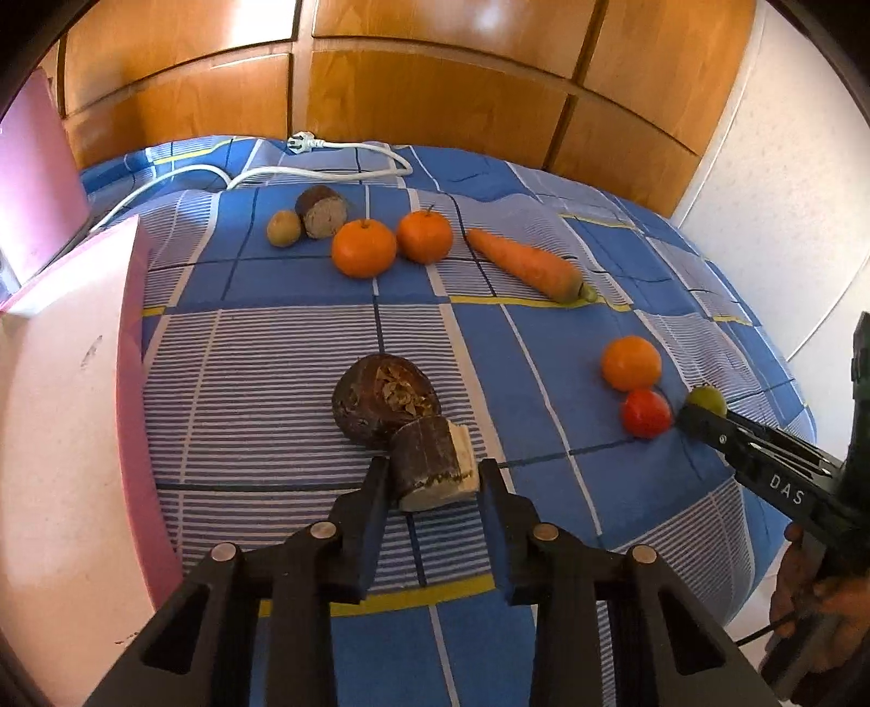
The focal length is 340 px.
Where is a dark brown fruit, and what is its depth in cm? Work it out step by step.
Location: (381, 394)
Opposite edges: (338, 425), (422, 372)
Apparent span = sqrt((422 - 338)**2 + (425 - 372)**2) = 99 px
True span ~ 4.0 cm
Depth = focal length * true span / apparent span = 340 * 4.0 / 99 = 13.7 cm
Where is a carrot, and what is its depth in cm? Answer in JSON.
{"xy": [539, 268], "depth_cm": 21.2}
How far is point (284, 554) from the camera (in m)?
0.065
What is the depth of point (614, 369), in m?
0.169
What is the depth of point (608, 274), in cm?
26.6
